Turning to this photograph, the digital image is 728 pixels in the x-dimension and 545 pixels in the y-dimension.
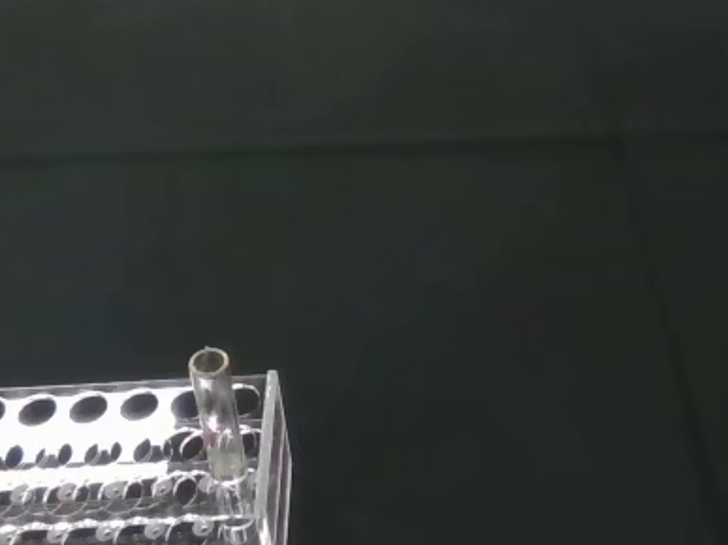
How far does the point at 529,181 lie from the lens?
770 millimetres

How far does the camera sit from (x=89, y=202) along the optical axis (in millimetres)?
778

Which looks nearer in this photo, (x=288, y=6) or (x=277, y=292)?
(x=277, y=292)

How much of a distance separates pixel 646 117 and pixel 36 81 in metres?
0.458

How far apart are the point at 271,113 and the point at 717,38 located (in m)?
0.355

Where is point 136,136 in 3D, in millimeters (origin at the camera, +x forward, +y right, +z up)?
(827, -162, 98)

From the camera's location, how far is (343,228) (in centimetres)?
74.5

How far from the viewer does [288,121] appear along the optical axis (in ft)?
2.728

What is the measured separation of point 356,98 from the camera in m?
0.849

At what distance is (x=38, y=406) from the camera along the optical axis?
1.871ft

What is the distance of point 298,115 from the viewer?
837 millimetres

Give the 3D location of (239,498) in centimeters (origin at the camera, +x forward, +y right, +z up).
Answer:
(53.0, -5.5, -10.2)

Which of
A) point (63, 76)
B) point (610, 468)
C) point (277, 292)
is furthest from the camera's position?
point (63, 76)

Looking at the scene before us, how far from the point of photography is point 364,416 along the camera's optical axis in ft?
2.080

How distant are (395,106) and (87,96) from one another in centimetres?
23.1

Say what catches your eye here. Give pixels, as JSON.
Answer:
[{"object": "clear plastic rack", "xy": [47, 500]}, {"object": "clear glass test tube", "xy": [213, 401]}]

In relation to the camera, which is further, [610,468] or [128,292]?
[128,292]

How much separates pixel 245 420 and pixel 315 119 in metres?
0.334
